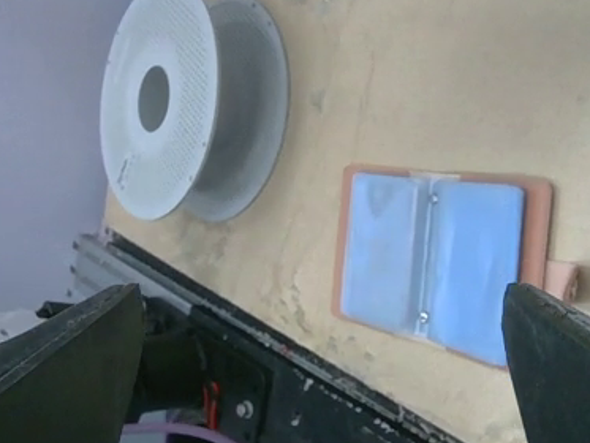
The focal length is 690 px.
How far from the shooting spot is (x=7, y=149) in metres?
0.747

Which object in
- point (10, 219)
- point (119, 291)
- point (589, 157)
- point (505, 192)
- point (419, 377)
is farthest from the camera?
point (10, 219)

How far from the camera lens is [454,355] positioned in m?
0.405

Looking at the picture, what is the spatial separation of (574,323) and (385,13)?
37.5cm

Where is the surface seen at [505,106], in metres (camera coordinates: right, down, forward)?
(0.119, -0.065, 0.379)

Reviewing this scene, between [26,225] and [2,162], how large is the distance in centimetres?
7.7

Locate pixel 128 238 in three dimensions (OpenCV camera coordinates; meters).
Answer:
(-0.176, 0.017, 0.741)

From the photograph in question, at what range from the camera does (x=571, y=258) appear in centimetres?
34.7

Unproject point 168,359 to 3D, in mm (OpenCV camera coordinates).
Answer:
(-101, 111, 565)

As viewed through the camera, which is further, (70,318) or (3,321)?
(3,321)

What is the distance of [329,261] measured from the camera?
19.39 inches

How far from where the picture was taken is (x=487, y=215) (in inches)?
14.74

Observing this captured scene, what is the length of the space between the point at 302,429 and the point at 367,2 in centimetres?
30.8

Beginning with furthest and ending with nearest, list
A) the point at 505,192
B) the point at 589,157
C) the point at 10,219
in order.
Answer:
the point at 10,219
the point at 505,192
the point at 589,157

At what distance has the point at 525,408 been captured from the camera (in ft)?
0.424

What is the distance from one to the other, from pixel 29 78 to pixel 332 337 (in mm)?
467

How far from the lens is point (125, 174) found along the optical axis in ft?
1.952

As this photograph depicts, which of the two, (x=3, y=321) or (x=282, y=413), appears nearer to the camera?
(x=3, y=321)

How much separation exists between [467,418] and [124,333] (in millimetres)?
309

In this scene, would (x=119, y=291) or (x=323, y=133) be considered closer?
(x=119, y=291)

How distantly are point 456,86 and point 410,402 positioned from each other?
0.197 metres

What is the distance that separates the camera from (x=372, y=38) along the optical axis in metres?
0.460

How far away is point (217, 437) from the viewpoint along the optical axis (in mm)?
559
